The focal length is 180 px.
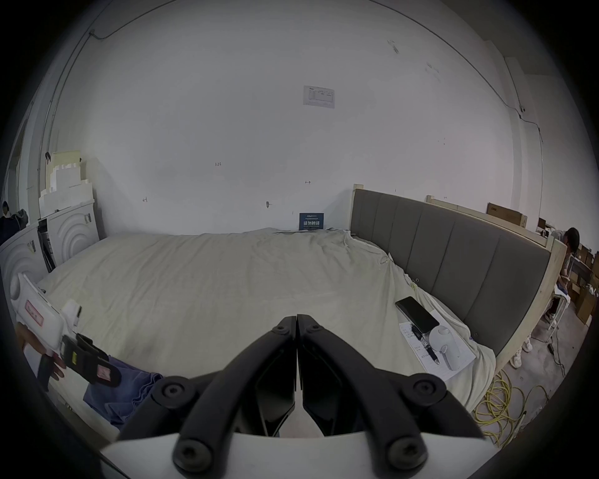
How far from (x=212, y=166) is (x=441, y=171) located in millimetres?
2014

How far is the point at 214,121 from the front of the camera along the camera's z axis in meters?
0.923

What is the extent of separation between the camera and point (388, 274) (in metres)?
0.619

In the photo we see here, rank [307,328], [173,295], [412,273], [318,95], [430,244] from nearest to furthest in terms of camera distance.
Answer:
[307,328]
[173,295]
[430,244]
[412,273]
[318,95]

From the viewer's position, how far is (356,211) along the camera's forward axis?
1103 millimetres

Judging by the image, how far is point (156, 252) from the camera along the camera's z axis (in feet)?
2.460

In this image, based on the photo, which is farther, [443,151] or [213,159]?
[443,151]

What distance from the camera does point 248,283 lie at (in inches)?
23.00

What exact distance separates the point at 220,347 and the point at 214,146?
1152 mm

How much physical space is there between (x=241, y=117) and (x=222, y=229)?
78.6cm

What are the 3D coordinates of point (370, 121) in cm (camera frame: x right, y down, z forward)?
(53.2, -89.4, 107.3)

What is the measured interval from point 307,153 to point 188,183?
33.31 inches

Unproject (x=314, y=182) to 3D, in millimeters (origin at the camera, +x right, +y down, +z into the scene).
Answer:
(96, -394, 1182)

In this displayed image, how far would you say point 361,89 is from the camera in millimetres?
968

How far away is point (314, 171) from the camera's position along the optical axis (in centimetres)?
115.8

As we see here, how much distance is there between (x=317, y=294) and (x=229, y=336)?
0.291 m

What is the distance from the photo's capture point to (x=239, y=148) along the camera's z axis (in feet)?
3.356

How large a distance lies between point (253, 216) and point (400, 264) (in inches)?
37.19

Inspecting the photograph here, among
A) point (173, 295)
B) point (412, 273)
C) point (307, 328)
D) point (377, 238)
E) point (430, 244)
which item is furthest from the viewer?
point (377, 238)

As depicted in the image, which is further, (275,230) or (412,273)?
(275,230)

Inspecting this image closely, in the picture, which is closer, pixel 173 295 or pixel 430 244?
pixel 173 295

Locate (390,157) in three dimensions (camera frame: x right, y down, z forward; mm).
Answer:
(713, -654, 1192)

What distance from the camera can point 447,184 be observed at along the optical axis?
4.445ft
